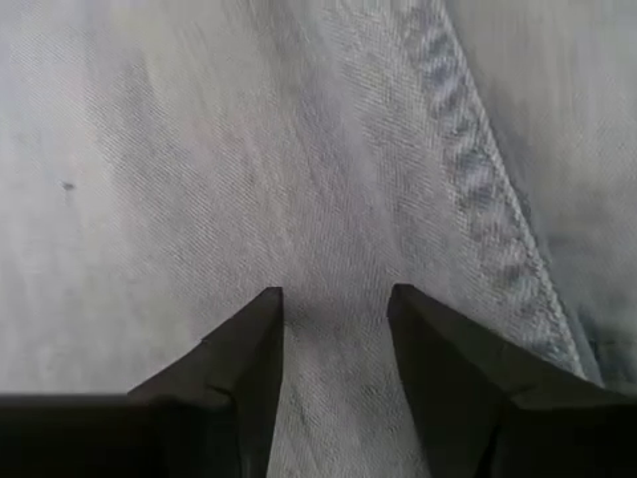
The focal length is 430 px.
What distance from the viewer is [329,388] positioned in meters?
0.115

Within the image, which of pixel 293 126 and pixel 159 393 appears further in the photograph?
pixel 293 126

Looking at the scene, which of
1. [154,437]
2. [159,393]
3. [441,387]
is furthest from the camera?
[441,387]

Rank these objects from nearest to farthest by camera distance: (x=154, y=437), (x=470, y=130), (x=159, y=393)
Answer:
(x=154, y=437), (x=159, y=393), (x=470, y=130)

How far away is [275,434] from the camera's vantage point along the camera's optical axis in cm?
11.5

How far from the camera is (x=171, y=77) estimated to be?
12.8 cm

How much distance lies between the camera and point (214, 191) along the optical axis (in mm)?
124

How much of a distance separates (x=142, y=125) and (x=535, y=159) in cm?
11.1

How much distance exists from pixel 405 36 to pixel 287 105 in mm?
36

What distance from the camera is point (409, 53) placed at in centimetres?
11.4

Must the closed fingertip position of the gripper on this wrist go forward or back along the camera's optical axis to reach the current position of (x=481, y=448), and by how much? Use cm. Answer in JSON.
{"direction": "back", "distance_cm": 4.4}

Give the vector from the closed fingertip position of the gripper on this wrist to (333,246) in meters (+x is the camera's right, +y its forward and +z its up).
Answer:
(-0.001, 0.009, 0.017)

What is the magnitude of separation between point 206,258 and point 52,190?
58 mm

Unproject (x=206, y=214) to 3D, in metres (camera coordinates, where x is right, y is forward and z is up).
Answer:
(-0.033, 0.124, 0.007)

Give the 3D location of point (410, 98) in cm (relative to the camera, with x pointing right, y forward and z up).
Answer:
(2.4, 11.4, 3.7)

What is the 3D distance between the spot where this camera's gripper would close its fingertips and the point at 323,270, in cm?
1.4

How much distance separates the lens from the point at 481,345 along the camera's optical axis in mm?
74

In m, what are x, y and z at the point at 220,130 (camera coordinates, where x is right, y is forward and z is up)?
(-0.029, 0.124, 0.032)

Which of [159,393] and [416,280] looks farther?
[416,280]

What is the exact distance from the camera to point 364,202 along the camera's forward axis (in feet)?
0.388

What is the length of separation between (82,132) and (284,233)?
7.5 centimetres

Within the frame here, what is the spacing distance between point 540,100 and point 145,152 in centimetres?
10.9

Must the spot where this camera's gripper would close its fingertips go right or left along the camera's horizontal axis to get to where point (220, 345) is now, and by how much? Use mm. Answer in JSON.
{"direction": "left", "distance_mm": 21}

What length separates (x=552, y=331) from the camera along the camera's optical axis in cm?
10.2

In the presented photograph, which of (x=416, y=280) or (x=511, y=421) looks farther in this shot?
(x=416, y=280)

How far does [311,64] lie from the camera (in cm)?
12.3

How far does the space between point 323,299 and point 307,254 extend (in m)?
0.013
